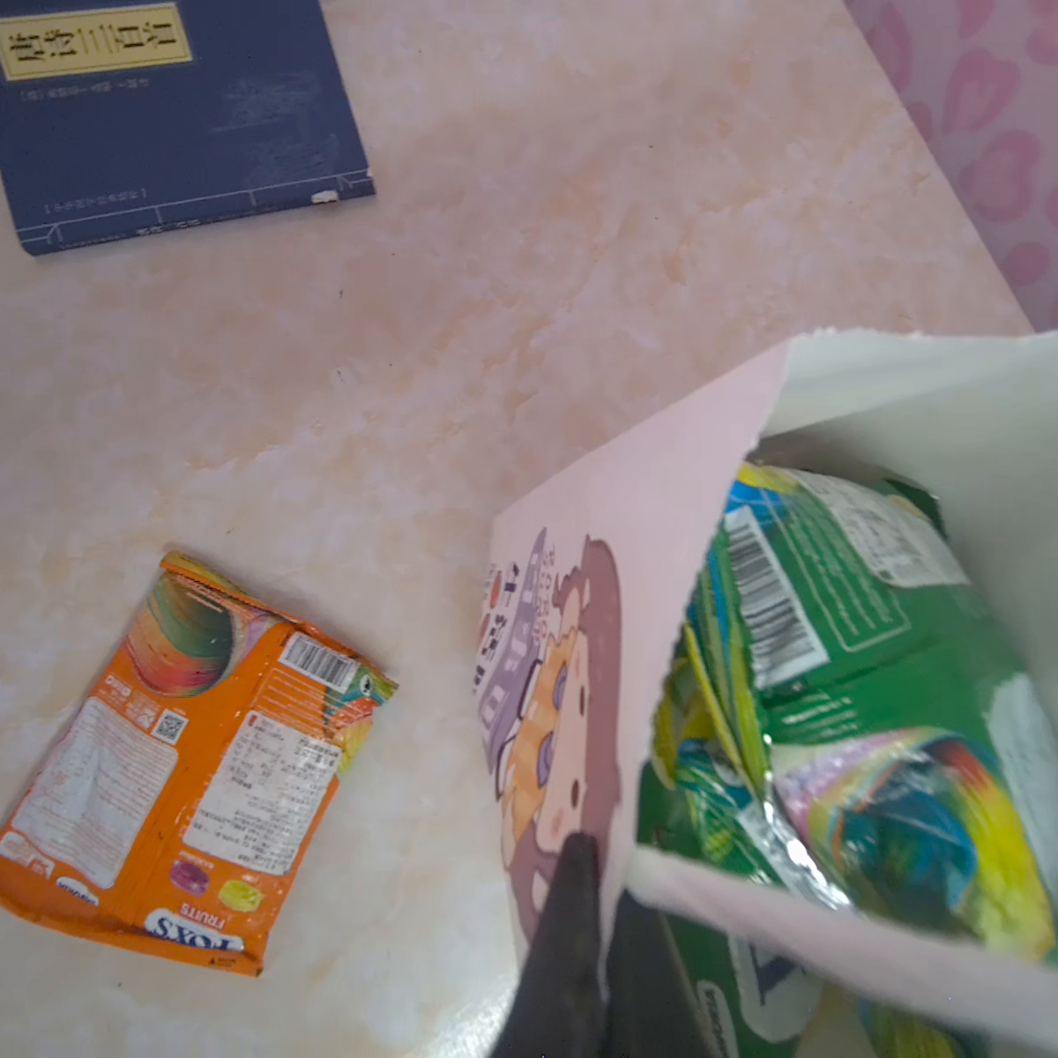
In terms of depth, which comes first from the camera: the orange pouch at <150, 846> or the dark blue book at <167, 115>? The orange pouch is the nearer one.
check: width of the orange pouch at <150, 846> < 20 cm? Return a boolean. True
